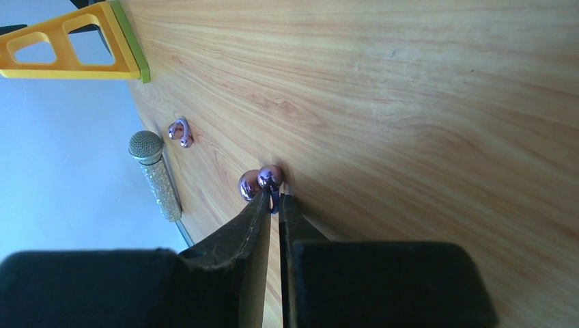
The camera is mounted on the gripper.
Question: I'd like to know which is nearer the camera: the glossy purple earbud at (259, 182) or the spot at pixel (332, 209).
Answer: the spot at pixel (332, 209)

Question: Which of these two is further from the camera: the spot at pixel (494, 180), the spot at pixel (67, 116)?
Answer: the spot at pixel (67, 116)

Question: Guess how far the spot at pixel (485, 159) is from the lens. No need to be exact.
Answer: 6 centimeters

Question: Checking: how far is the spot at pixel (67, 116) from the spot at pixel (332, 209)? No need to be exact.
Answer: 73 centimeters

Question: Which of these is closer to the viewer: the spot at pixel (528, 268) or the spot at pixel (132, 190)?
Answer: the spot at pixel (528, 268)

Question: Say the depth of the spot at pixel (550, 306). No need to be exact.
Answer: 6 centimeters

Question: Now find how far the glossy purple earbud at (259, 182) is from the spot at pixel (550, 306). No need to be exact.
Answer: 11 centimeters

